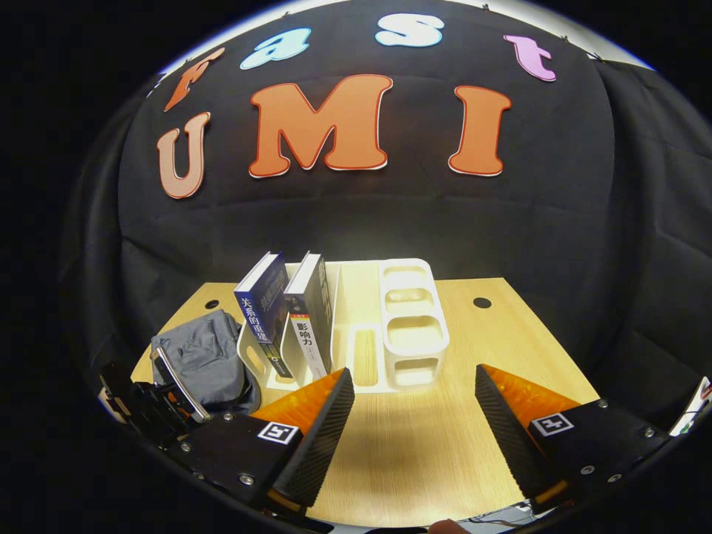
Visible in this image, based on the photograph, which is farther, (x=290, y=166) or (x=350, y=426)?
(x=290, y=166)

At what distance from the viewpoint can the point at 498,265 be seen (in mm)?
668

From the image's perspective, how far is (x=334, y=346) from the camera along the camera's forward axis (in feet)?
1.589

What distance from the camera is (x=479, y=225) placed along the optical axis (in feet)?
1.960

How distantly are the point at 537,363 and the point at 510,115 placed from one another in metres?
0.685

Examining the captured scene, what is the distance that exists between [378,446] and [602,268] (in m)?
1.013

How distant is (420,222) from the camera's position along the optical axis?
2.020 ft

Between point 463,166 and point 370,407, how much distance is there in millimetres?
633

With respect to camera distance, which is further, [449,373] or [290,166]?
[290,166]

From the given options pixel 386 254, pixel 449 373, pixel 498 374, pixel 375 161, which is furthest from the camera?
pixel 386 254

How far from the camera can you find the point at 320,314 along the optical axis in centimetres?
39.3

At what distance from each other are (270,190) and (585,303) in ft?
4.044

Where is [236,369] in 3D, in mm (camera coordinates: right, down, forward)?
(-247, 220, 385)

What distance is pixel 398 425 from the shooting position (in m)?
0.303

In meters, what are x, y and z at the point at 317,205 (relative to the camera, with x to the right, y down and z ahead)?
(-0.107, -0.182, 0.601)

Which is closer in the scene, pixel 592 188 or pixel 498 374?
pixel 498 374

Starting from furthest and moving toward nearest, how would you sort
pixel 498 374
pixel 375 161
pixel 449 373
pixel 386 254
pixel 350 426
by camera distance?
1. pixel 386 254
2. pixel 375 161
3. pixel 449 373
4. pixel 350 426
5. pixel 498 374

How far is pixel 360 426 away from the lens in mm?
309

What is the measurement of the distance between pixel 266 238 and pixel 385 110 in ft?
1.660

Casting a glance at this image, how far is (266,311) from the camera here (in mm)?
361

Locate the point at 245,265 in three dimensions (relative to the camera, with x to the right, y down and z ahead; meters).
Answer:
(-0.382, -0.009, 0.748)

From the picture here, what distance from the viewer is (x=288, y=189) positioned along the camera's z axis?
57.4 centimetres

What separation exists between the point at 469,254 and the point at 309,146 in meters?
0.570
